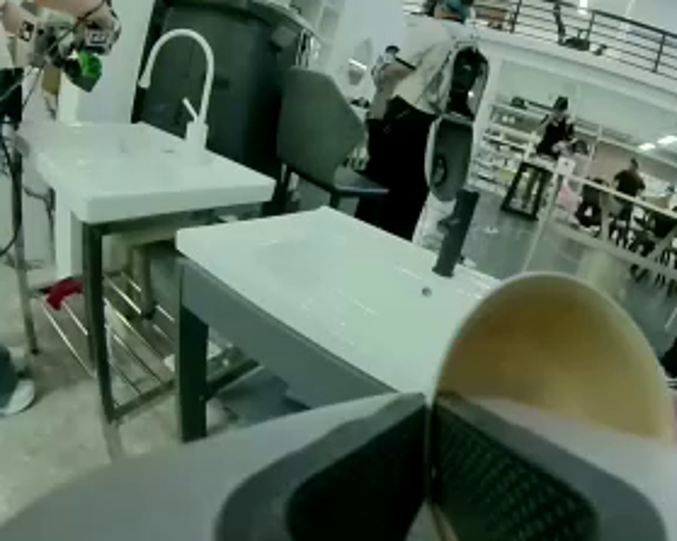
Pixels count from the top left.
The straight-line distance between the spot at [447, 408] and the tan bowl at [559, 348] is 63 mm.
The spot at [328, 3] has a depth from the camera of 2604 mm.
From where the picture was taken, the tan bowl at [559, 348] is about 128 mm away.
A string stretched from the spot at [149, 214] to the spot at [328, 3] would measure 2889 mm.
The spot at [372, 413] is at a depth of 99 mm.
